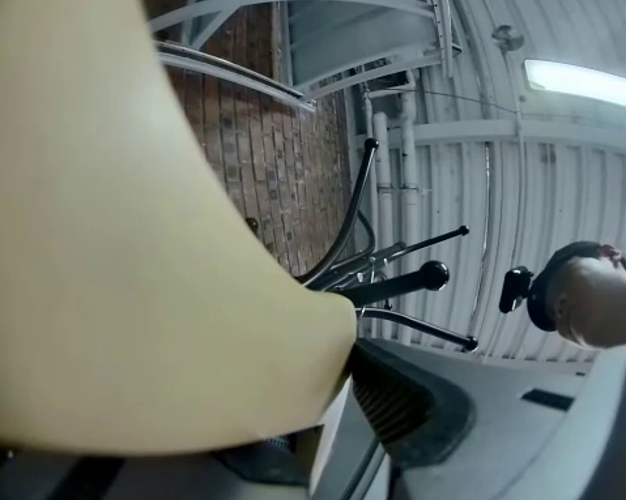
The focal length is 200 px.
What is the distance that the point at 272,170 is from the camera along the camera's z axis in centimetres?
76.2

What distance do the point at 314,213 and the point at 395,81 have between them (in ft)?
3.44

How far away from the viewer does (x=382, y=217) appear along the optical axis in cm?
120.9

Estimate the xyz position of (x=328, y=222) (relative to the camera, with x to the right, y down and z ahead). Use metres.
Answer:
(0.090, -0.159, 1.129)

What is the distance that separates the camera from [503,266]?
3.652 feet

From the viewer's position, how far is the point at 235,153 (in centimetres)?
62.3

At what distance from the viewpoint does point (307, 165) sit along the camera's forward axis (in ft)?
3.07

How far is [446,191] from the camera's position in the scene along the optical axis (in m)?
1.26

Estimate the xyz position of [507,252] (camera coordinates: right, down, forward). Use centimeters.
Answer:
(143.6, 3.8, 107.5)

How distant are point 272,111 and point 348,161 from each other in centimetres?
69.6

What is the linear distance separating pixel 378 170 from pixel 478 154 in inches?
31.44

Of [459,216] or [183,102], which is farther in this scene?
[459,216]

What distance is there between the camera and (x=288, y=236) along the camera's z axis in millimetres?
873

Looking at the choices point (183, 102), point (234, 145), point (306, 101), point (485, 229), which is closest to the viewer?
point (183, 102)

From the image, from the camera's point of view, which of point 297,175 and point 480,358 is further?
point 480,358

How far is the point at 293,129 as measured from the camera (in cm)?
82.6

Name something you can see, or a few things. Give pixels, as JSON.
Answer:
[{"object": "hanger", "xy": [90, 204]}]

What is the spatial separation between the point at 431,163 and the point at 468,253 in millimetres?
760
